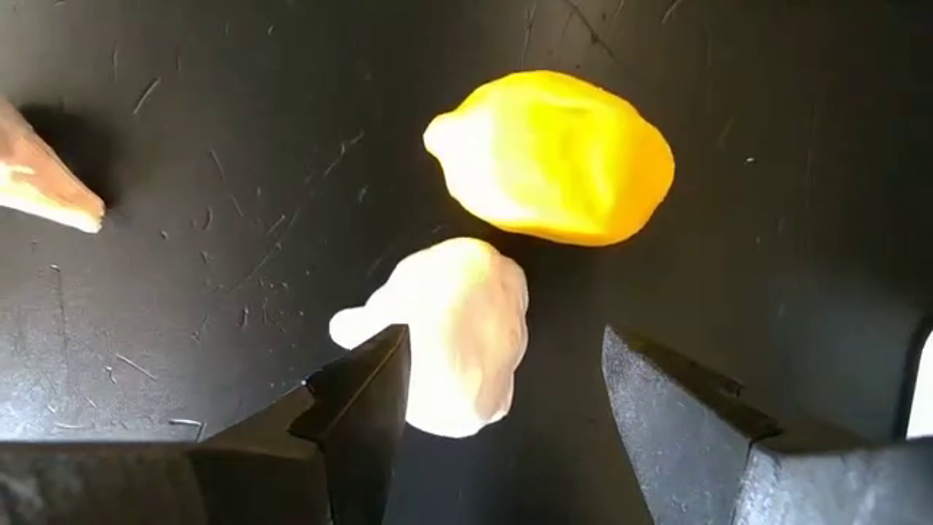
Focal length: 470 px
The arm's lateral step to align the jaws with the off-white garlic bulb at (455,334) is 0.014 m left.
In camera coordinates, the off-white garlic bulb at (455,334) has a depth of 0.118 m.
